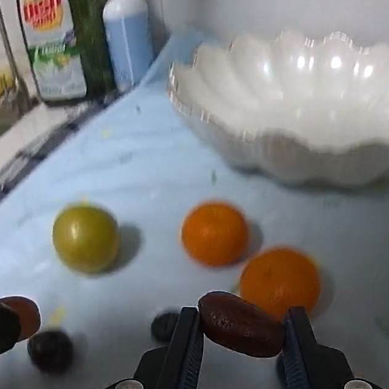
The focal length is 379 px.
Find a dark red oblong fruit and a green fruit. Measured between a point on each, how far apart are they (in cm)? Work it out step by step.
Dark red oblong fruit: pixel (240, 332), depth: about 11.4 cm
Green fruit: pixel (85, 239), depth: about 22.6 cm
Difference across the image: about 10.1 cm
Depth difference = 22.6 - 11.4 = 11.2 cm
Total distance = sqrt(difference across the image^2 + depth difference^2) = sqrt(10.1^2 + 11.2^2) = 15.1 cm
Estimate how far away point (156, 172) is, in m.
0.33
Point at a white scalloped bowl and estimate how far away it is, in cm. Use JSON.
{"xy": [317, 113], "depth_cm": 40.0}
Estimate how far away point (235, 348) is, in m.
0.12
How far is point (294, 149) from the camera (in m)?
0.25
